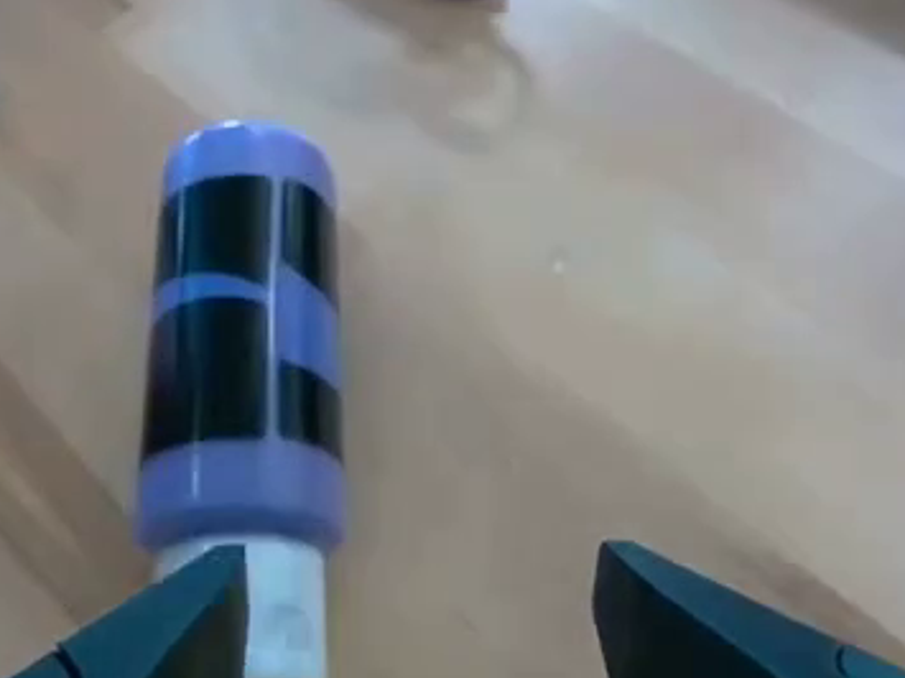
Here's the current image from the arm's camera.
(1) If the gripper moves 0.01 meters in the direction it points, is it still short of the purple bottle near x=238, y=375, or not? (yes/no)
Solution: yes
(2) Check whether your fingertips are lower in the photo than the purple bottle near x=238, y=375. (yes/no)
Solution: yes
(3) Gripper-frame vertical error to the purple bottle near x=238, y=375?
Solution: up: 0.021 meters
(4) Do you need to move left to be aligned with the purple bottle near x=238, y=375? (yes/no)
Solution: yes
